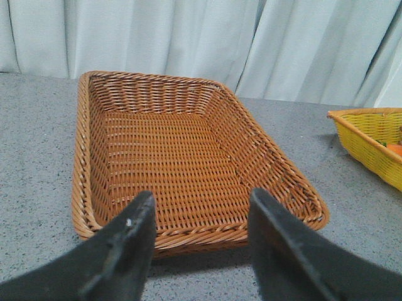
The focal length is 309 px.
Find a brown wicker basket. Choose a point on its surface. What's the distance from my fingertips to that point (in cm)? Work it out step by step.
Where the fingertips would meet: pixel (200, 226), depth ≈ 11.6 cm
Brown wicker basket: pixel (188, 236), depth ≈ 24.6 cm
Ahead = object depth - fingertip depth = 24.6 - 11.6 = 13.0 cm
Right of the fingertips ≈ -1.0 cm
Down from the fingertips ≈ 4.5 cm
Total distance = sqrt(ahead^2 + right^2 + down^2) = sqrt(13.0^2 + (-1.0)^2 + 4.5^2) = 13.8 cm
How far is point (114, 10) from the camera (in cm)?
52.4
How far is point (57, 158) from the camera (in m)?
0.385
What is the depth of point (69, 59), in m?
0.558
